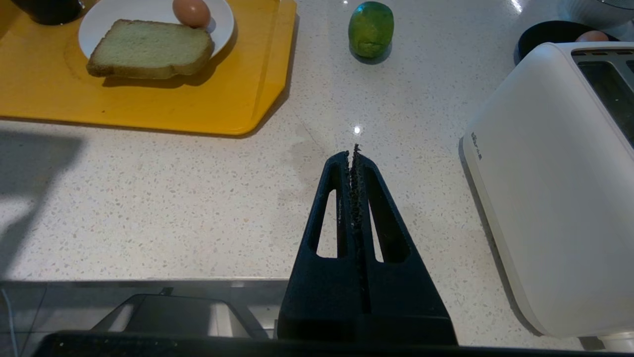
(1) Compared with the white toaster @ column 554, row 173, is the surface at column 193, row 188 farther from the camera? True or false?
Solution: True
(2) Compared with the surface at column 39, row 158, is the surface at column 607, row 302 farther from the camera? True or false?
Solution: False
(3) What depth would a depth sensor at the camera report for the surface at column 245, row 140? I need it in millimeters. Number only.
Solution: 382
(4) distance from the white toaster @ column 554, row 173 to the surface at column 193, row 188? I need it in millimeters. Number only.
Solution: 339
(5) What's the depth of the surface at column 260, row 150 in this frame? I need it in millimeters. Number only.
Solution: 377
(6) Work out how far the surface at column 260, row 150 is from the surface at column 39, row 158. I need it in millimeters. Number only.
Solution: 246
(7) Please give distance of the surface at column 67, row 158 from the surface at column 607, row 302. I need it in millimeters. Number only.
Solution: 511
